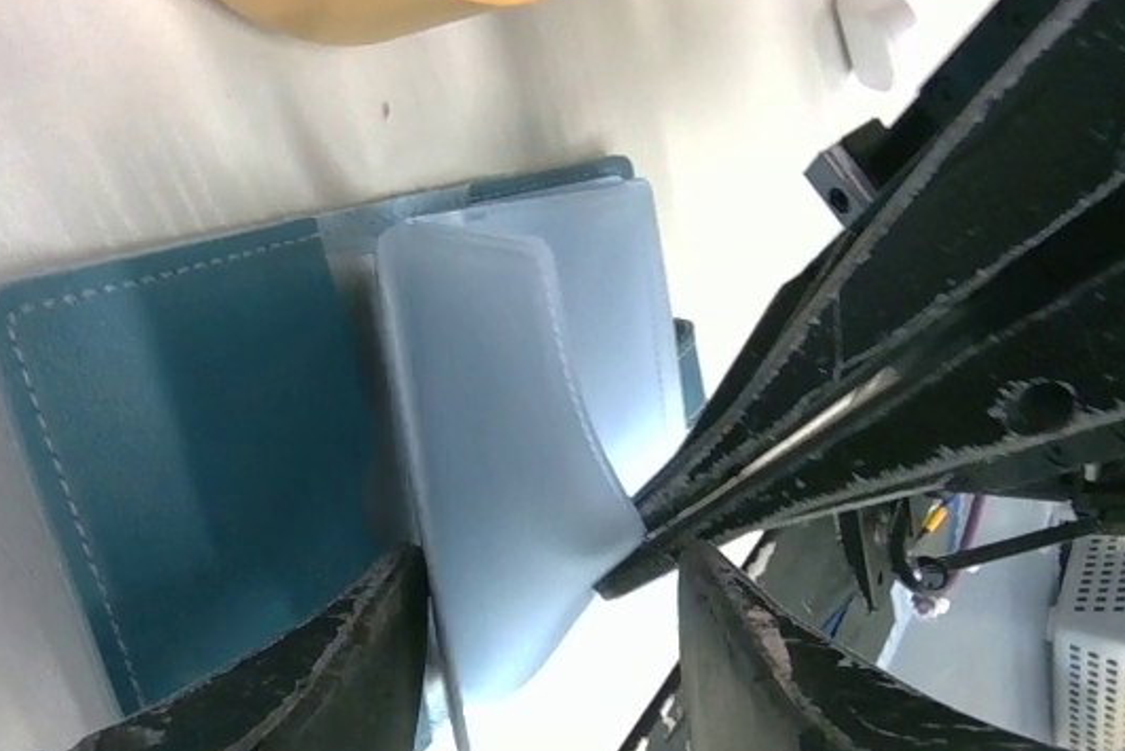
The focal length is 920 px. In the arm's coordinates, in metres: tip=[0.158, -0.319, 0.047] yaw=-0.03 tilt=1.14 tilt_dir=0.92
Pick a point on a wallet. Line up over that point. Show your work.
Wallet: pixel (333, 386)
Where the gripper would land: (541, 560)
Offset right in the picture ≈ -0.015 m
Offset up in the picture ≈ 0.029 m
Picture right, in the arm's axes = (cos(yaw), sin(yaw)) = (cos(-0.03), sin(-0.03)) = (1.000, -0.030)
Picture up, in the arm's axes = (-sin(yaw), cos(yaw)) = (0.030, 1.000)
Move = offset right × picture right + offset up × picture up = -0.015 × (1.000, -0.030) + 0.029 × (0.030, 1.000) = (-0.014, 0.029) m
Target = tip + move = (0.158, -0.319) + (-0.014, 0.029) = (0.144, -0.290) m
Distance to move = √((-0.014)² + 0.029²) = 0.032 m
Lined up before moving (within 0.02 m)? 0.032 ≥ 0.02, so no
